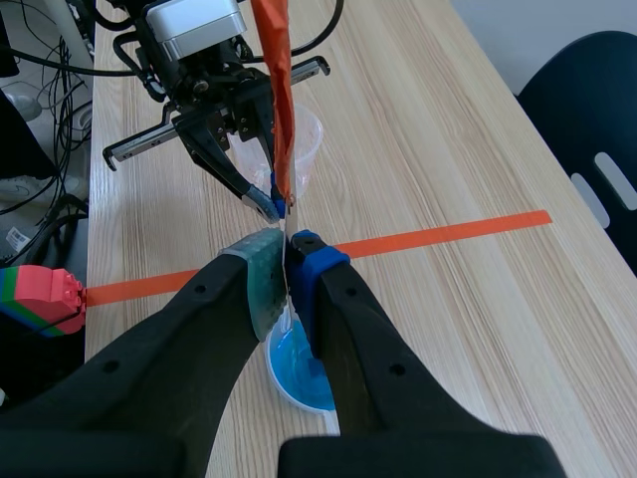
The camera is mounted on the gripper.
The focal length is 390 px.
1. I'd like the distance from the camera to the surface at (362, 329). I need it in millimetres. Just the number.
75
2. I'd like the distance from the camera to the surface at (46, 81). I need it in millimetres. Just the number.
1249
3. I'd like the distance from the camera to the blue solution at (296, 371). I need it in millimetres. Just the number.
356
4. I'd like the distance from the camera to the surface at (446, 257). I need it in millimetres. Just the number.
439
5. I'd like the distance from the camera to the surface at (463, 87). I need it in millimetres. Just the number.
581
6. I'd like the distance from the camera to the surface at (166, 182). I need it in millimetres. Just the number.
449
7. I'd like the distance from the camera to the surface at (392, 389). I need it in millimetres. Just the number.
61
